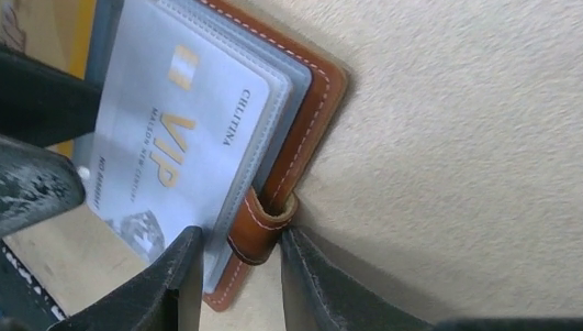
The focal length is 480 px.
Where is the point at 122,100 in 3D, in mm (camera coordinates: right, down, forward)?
(-54, -20, 148)

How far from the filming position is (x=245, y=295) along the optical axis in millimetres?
171

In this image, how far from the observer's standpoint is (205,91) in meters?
0.131

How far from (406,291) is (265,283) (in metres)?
0.051

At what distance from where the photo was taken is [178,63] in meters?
0.133

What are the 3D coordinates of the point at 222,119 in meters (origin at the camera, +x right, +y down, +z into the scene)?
(-0.019, -0.013, 0.131)

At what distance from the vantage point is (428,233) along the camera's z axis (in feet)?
0.416

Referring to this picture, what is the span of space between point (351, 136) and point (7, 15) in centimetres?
11.8

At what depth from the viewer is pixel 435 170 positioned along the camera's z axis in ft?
0.401

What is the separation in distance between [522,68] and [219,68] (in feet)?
0.234

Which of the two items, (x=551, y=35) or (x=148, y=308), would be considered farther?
(x=551, y=35)

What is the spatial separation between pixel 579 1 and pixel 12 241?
0.975 feet

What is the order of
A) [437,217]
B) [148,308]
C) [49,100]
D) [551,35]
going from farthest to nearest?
[49,100]
[437,217]
[551,35]
[148,308]

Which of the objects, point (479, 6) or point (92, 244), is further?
point (92, 244)

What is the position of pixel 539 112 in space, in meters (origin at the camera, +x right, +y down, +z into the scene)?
(0.052, -0.011, 0.107)

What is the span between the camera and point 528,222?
113mm

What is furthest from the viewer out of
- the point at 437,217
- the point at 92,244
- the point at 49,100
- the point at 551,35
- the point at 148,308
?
the point at 92,244

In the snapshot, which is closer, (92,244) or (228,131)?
(228,131)

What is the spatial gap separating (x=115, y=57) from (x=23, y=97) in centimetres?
3.4

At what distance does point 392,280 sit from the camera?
0.136 metres

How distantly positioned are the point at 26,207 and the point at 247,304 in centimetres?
8.9

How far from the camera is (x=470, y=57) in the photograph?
0.112 metres

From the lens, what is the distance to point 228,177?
0.447ft
